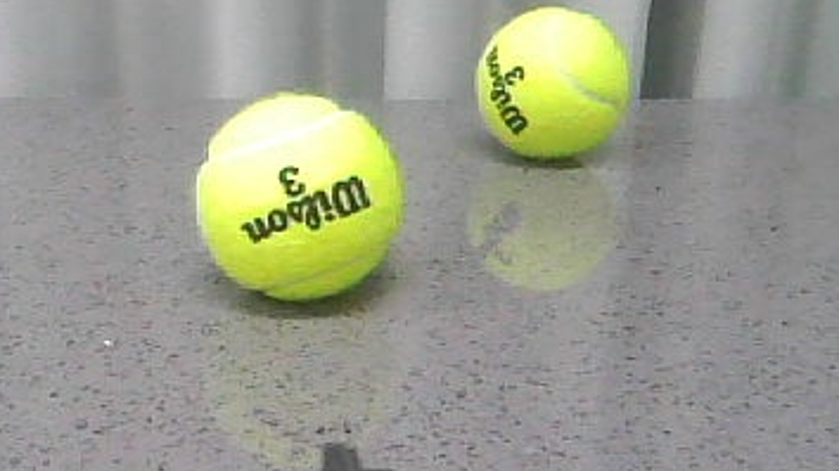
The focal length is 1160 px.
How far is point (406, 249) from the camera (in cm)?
42.7
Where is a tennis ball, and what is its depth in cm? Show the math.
Position in the image: (299, 178)
Edges: (197, 197), (401, 197)
Span in the image = 401 - 197 = 204 px
Actual span ≈ 6.3 cm
Depth = focal length · actual span / span in the image = 1160 · 6.3 / 204 = 35.8 cm
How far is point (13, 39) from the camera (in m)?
0.625
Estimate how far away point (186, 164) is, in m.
0.533
